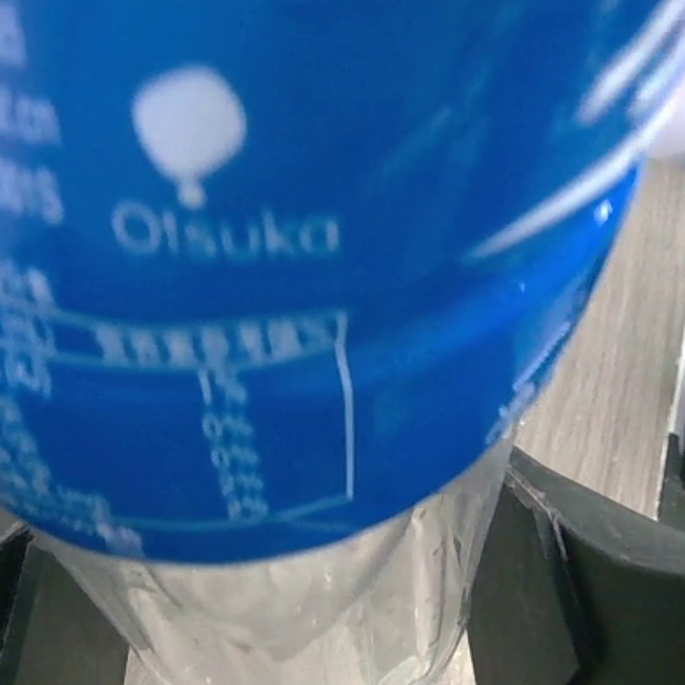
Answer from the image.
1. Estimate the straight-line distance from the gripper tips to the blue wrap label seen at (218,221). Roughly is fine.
10 centimetres.
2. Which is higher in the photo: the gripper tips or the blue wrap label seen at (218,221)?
The blue wrap label seen at (218,221).
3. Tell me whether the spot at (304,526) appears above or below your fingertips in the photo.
Below.
